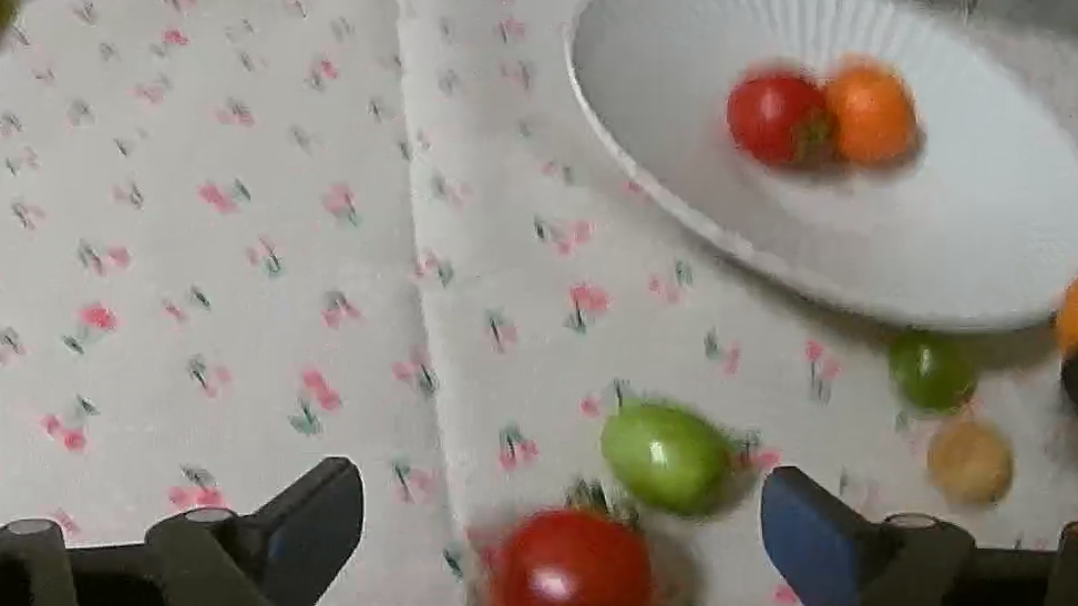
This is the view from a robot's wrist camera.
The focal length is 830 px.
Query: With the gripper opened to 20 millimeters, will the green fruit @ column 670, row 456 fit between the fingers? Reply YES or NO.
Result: NO
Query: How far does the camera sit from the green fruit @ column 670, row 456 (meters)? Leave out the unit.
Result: 0.197
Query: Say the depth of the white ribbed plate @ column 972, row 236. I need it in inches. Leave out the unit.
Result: 10.9
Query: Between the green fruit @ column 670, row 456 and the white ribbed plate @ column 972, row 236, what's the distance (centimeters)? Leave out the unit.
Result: 16.0
